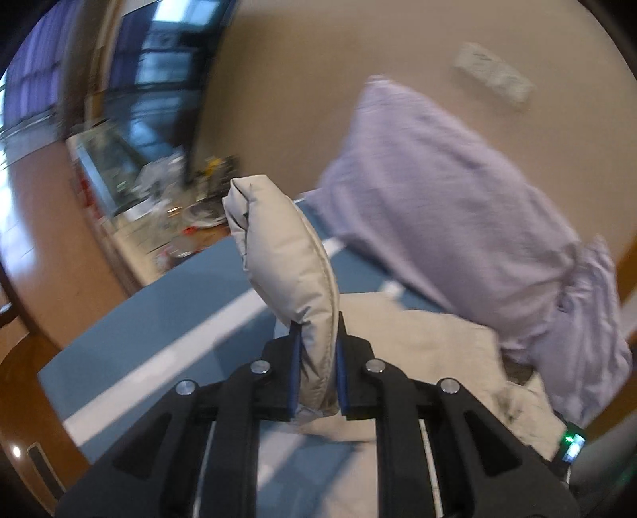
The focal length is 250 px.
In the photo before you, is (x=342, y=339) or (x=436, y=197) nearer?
(x=342, y=339)

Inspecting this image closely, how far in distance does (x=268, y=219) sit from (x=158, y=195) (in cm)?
76.7

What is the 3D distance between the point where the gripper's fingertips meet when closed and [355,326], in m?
0.161

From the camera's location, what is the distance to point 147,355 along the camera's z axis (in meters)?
0.188

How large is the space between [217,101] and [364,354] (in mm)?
940

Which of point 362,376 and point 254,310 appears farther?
point 254,310

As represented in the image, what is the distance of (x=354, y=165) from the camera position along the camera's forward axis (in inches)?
16.90

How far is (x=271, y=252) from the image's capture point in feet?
0.337

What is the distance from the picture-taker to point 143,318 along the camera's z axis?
211 millimetres

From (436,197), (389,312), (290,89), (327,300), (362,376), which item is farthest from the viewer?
(290,89)

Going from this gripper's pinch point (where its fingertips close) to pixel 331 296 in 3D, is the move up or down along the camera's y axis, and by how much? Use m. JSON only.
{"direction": "up", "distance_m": 0.019}

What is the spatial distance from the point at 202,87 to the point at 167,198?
13.61 inches

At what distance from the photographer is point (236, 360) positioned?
232 mm

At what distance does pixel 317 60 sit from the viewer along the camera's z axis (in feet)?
1.613

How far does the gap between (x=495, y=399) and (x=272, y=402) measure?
45.1 centimetres

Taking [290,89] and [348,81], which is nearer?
[348,81]

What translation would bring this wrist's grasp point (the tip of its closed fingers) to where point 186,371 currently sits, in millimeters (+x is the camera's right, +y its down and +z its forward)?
(-129, 75, 69)

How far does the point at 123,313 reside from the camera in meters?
0.202

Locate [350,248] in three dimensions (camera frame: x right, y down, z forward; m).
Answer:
(0.061, -0.023, 0.455)

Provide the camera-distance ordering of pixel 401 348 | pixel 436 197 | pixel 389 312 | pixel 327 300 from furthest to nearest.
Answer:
1. pixel 436 197
2. pixel 389 312
3. pixel 401 348
4. pixel 327 300

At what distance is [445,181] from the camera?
0.368 metres

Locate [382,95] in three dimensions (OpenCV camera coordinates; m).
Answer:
(0.136, -0.346, 0.416)

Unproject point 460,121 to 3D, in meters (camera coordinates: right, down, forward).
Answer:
(0.317, -0.307, 0.408)

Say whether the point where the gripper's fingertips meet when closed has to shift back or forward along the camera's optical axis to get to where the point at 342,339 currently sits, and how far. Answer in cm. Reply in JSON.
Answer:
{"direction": "back", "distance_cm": 3.8}

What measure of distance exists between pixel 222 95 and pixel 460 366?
1011mm

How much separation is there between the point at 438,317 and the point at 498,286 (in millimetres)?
144

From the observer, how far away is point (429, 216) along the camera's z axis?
0.387m
